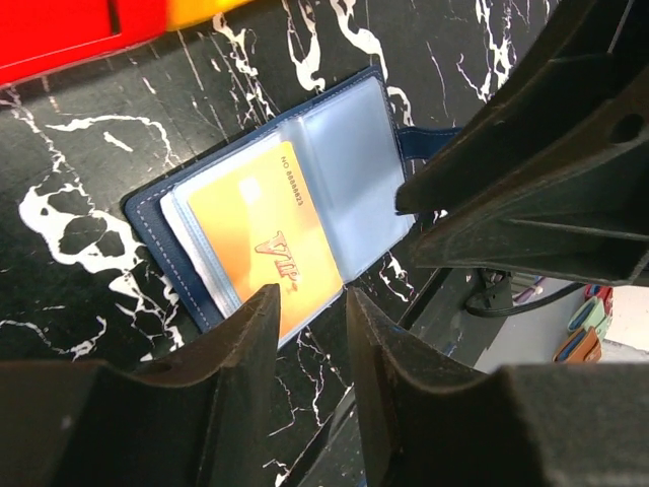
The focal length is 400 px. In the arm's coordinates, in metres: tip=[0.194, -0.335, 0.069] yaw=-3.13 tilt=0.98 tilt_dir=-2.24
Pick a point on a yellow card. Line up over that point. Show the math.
Yellow card: pixel (258, 218)
Spot straight below the gripper: (247, 274)
Gap right in the image ≈ 0.005 m
Gap up in the image ≈ 0.025 m
Image right, in the arm's axes = (cos(yaw), sin(yaw)) = (cos(-3.13), sin(-3.13)) = (-1.000, -0.012)
Image up, in the arm's axes = (-sin(yaw), cos(yaw)) = (0.012, -1.000)
Move = gap right × image right + gap up × image up = 0.005 × (-1.000, -0.012) + 0.025 × (0.012, -1.000) = (-0.005, -0.025) m
Target = tip + move = (0.194, -0.335) + (-0.005, -0.025) = (0.189, -0.360) m
Length of the move = √((-0.005)² + (-0.025)²) = 0.025 m
Already lined up (within 0.02 m)? 0.025 ≥ 0.02, so no
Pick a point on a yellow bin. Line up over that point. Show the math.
Yellow bin: pixel (188, 17)
Spot straight below the gripper: (247, 274)
Gap right in the image ≈ -0.038 m
Gap up in the image ≈ 0.091 m
Image right, in the arm's axes = (cos(yaw), sin(yaw)) = (cos(-3.13), sin(-3.13)) = (-1.000, -0.012)
Image up, in the arm's axes = (-sin(yaw), cos(yaw)) = (0.012, -1.000)
Move = gap right × image right + gap up × image up = -0.038 × (-1.000, -0.012) + 0.091 × (0.012, -1.000) = (0.039, -0.091) m
Target = tip + move = (0.194, -0.335) + (0.039, -0.091) = (0.233, -0.426) m
Length of the move = √(0.039² + (-0.091)²) = 0.099 m
Already lined up (within 0.02 m)? 0.099 ≥ 0.02, so no
